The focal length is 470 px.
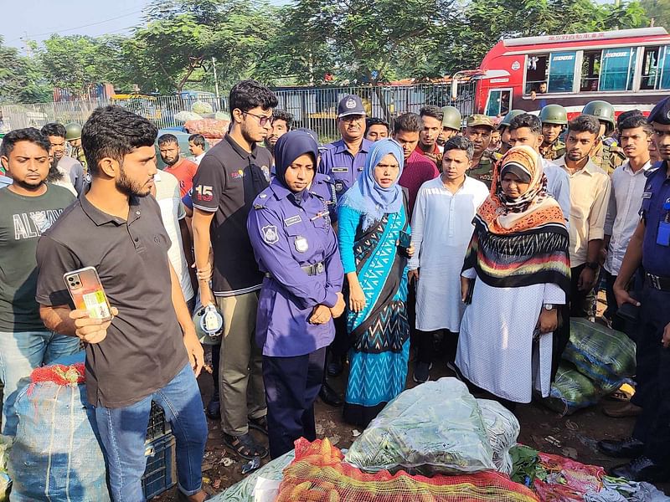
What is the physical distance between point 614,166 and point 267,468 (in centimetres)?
596

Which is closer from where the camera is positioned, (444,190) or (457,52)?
(444,190)

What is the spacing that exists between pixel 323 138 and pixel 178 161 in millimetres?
9965

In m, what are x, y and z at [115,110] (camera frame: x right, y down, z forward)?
(-0.86, -0.55, 1.83)

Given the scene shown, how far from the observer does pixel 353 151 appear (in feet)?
12.9

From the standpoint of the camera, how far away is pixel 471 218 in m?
3.57

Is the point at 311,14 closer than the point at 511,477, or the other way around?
the point at 511,477

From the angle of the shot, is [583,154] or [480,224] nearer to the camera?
[480,224]

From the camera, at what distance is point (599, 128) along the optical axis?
12.5 feet

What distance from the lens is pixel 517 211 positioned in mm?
2941

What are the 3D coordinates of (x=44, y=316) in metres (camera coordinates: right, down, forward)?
(-1.11, 0.25, 1.78)

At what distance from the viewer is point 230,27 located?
22.6 m

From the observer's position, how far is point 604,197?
381cm

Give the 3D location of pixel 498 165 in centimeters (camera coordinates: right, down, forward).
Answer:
(104, -55, 298)

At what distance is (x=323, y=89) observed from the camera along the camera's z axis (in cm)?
1459

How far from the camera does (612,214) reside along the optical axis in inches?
155

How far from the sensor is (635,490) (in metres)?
2.15

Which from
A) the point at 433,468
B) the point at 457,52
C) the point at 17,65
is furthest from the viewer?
the point at 17,65

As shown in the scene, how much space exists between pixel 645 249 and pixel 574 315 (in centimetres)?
172

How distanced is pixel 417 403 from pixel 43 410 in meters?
1.61

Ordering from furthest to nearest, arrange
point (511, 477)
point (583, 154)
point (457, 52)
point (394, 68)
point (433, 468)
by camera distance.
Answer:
point (394, 68), point (457, 52), point (583, 154), point (511, 477), point (433, 468)

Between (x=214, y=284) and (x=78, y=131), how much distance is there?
636 centimetres

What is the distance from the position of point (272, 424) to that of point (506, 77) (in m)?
13.0
